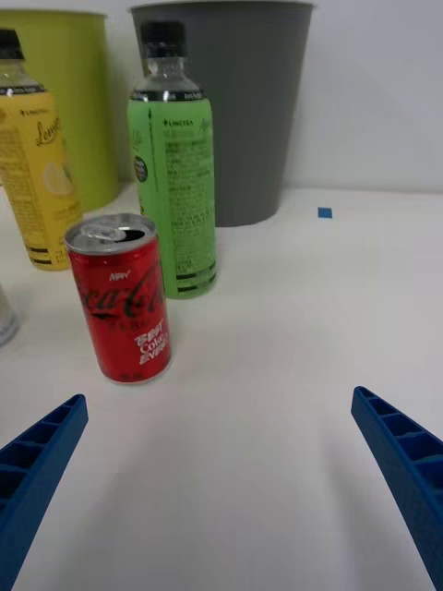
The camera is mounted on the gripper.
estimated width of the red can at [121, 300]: 5cm
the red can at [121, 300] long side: 11cm
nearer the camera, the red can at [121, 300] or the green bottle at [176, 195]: The red can
